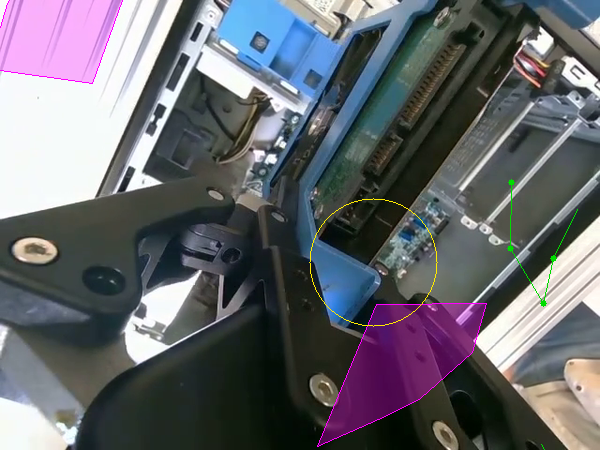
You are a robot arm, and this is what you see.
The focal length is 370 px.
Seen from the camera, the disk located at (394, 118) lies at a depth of 4.6 inches.
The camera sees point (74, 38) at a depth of 15.4 inches.
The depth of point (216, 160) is 16.6 inches.
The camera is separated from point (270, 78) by 10.4 inches.
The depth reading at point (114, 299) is 2.6 inches.
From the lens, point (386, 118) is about 4.7 inches away.
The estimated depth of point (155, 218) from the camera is 3.4 inches.
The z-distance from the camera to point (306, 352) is 2.7 inches.
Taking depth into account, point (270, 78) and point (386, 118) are 6.7 inches apart.
